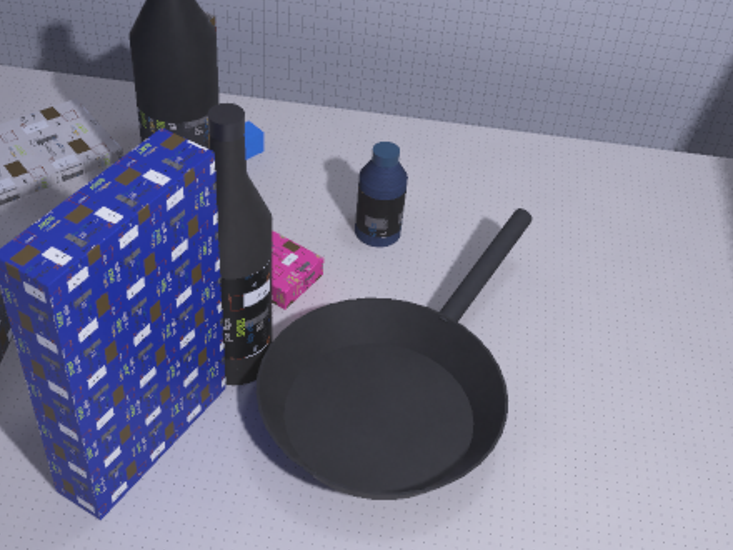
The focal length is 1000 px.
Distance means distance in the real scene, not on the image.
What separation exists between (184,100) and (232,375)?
0.940 feet

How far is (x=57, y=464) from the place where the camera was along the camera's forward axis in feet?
2.776

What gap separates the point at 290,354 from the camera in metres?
0.994

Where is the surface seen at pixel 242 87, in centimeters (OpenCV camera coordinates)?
(-18.6, -28.0, 149.6)

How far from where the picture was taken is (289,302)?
1.070 m

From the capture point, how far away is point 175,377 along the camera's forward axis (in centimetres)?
88.3

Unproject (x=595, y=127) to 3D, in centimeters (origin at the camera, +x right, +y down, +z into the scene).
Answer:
(33.2, -21.4, 146.8)

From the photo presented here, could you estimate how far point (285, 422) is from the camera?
0.959m

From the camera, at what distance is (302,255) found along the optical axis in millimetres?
1093

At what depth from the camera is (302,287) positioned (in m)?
1.081

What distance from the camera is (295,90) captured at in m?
1.488

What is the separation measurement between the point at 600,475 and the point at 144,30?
61.8cm

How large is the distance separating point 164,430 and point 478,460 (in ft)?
0.946

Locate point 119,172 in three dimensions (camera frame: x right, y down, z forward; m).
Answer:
(-0.188, -0.078, 0.755)

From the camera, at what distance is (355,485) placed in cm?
91.3
